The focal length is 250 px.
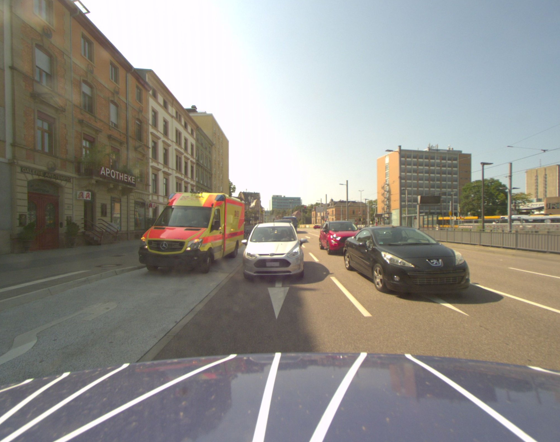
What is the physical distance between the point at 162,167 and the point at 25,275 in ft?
74.5

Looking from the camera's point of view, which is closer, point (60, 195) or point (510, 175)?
point (60, 195)

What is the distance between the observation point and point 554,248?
10297 millimetres

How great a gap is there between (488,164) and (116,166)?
84.8ft

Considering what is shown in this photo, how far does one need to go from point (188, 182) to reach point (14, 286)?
31.0 m

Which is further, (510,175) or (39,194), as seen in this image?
(510,175)

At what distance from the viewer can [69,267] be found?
928 centimetres

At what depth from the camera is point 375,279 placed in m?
5.57

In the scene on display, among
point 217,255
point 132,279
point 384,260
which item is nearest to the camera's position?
point 384,260

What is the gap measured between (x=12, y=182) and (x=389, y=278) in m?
17.3

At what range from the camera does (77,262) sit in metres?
10.4

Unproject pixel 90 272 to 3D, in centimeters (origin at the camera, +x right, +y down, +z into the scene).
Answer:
(-607, 164, 800)

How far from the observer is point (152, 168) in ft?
85.5

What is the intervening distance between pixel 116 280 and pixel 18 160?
11.2m

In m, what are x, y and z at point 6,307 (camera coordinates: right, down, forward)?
(-4.80, 1.51, 4.37)

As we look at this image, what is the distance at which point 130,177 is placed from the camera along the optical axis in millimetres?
20300

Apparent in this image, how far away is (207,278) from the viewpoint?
7.78m

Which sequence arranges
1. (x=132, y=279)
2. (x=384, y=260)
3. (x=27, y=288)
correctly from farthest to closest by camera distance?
(x=132, y=279) > (x=27, y=288) > (x=384, y=260)

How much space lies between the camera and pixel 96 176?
1668 cm

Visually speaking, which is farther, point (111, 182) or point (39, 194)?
point (111, 182)

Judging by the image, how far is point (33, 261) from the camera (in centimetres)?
1085

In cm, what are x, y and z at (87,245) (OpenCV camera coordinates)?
(-1313, 169, 1710)

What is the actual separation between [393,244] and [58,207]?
60.6 feet
